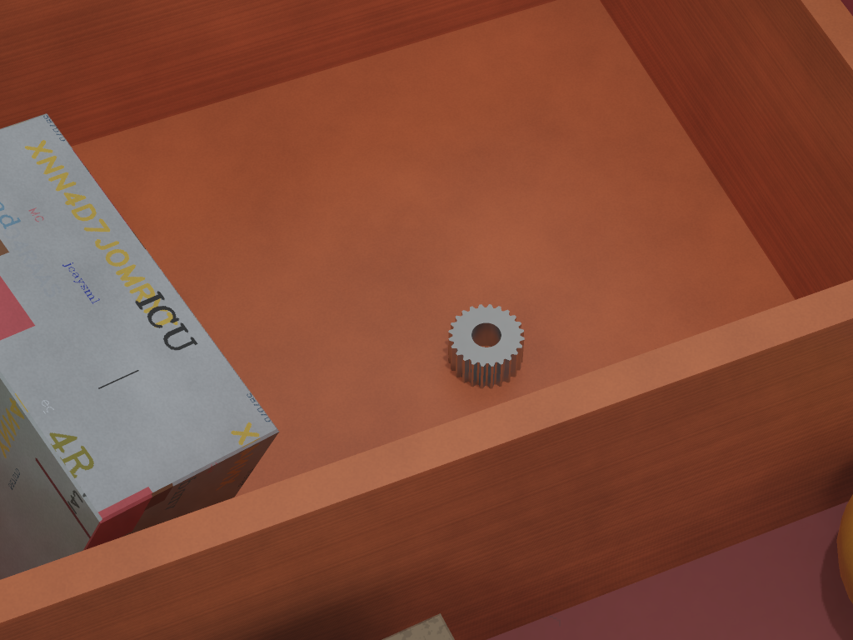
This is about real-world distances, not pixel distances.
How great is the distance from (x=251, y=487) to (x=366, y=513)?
133 millimetres

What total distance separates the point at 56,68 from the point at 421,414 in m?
0.19

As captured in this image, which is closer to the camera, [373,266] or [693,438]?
[693,438]

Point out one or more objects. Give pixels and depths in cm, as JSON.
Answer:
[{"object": "gear", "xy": [482, 358], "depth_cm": 62.0}]

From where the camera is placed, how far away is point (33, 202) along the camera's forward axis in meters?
0.53

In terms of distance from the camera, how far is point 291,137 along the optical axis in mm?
697

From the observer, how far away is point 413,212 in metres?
0.68

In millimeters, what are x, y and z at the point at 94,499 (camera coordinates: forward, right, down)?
(480, -88, 48)

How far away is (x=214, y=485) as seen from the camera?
52.0 centimetres

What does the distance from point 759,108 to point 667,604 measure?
0.18 m

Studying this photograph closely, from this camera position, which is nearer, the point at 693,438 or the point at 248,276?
the point at 693,438

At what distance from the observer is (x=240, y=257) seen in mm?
663

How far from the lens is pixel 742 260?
662 millimetres

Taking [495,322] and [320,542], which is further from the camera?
[495,322]

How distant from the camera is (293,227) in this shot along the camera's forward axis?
67.1 centimetres

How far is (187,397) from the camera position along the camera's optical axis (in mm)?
510

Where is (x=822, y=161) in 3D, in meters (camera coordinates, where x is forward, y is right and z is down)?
(0.597, 0.131, -0.052)

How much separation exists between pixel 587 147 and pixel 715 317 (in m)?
0.09
